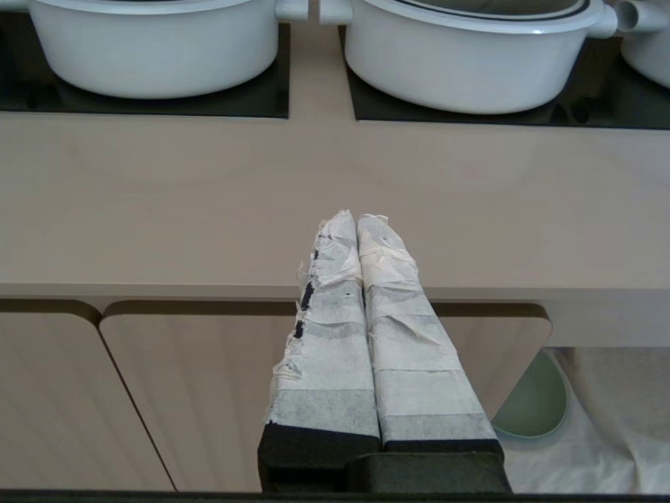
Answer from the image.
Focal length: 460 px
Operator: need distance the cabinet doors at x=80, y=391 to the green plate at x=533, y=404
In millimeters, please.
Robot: 680 mm
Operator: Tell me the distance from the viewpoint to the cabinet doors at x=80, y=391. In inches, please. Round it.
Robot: 18 in
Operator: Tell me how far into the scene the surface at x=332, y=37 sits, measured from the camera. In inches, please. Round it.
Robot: 29 in
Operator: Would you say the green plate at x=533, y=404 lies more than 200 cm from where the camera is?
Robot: nope
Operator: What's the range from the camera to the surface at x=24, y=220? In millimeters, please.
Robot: 398 mm
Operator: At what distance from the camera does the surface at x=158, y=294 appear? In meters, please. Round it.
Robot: 0.36 m
